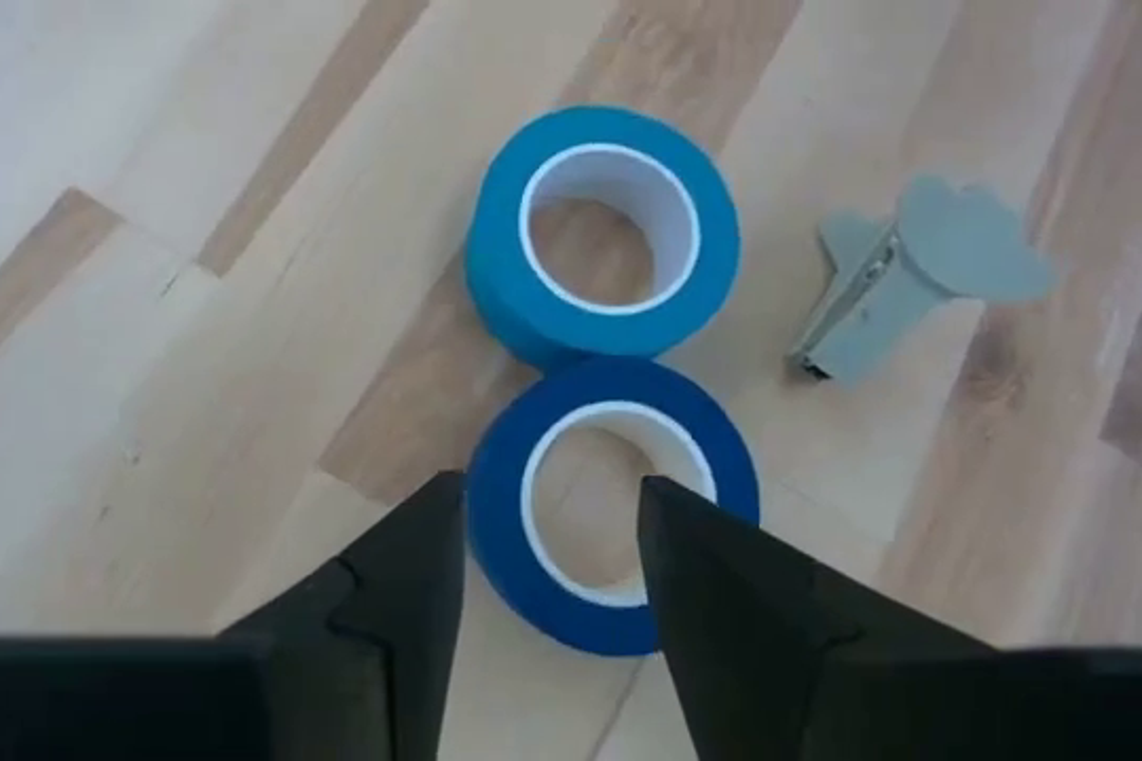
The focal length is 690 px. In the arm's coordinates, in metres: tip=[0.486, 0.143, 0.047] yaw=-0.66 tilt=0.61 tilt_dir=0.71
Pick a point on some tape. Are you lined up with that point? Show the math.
Tape: at (614, 502)
Where the gripper would land if it went straight down: (517, 511)
Error right in the image ≈ 0.029 m
Error up in the image ≈ 0.003 m
Image right, in the arm's axes = (cos(yaw), sin(yaw)) = (cos(-0.66), sin(-0.66)) = (0.790, -0.613)
Image up, in the arm's axes = (-sin(yaw), cos(yaw)) = (0.613, 0.790)
Move = error right × image right + error up × image up = 0.029 × (0.790, -0.613) + 0.003 × (0.613, 0.790) = (0.025, -0.015) m
Target = tip + move = (0.486, 0.143) + (0.025, -0.015) = (0.511, 0.128) m
Length of the move = √(0.025² + (-0.015)²) = 0.029 m
Lined up (within 0.02 m)? 0.029 ≥ 0.02, so no
